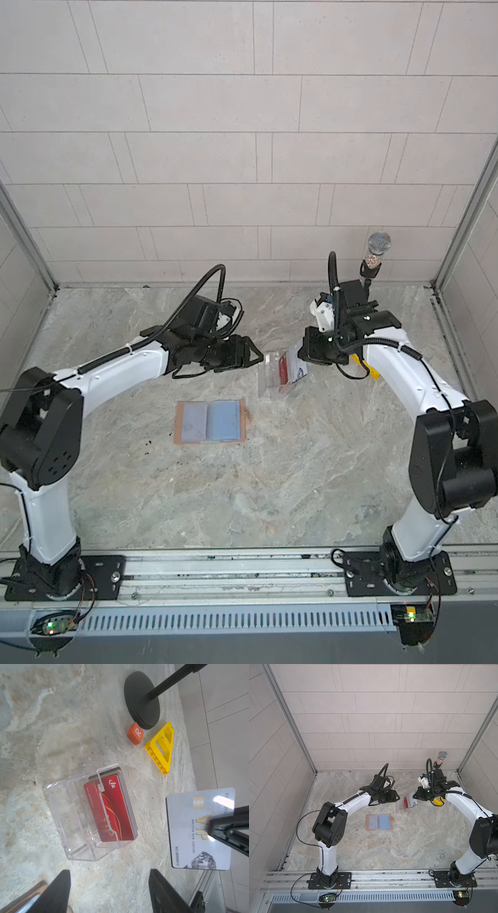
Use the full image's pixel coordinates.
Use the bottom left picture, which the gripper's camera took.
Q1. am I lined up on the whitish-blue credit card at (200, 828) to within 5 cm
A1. no

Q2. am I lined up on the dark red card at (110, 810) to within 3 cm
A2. yes

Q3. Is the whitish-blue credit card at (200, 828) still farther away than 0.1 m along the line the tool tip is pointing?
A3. no

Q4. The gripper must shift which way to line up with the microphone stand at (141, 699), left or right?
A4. right

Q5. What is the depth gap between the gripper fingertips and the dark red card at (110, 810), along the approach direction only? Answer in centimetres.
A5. 10.3

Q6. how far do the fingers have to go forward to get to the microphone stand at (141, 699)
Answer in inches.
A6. 12.6

